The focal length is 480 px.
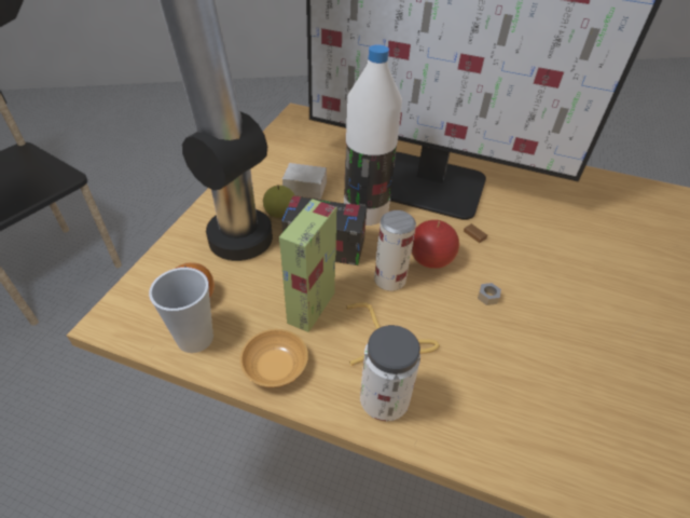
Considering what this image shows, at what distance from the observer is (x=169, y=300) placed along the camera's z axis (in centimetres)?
67.1

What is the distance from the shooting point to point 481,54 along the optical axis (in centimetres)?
78.4

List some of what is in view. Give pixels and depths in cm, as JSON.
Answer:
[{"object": "box", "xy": [305, 180], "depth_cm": 93.0}, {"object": "jar", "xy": [389, 372], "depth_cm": 54.4}, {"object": "nut", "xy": [486, 297], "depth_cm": 76.2}, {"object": "monitor", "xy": [480, 83], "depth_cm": 81.6}]

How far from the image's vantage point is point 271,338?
2.283 feet

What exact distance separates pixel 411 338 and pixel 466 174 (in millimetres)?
555

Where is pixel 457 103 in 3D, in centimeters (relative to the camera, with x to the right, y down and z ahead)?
(20.1, -27.9, 85.3)

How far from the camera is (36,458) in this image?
1480mm

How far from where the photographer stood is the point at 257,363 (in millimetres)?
677

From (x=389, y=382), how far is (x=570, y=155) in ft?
1.820

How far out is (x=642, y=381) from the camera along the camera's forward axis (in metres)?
0.682

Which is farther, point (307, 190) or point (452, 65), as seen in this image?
point (307, 190)

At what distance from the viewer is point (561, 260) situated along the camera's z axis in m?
0.851

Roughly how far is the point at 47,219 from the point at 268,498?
5.594 feet

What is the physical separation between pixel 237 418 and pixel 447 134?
117.1cm

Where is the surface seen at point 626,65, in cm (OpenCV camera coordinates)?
(42.5, -29.2, 71.8)

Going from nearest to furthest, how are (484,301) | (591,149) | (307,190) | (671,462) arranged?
(671,462)
(484,301)
(591,149)
(307,190)

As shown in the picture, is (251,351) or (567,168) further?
(567,168)

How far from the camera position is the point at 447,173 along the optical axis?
3.325 feet
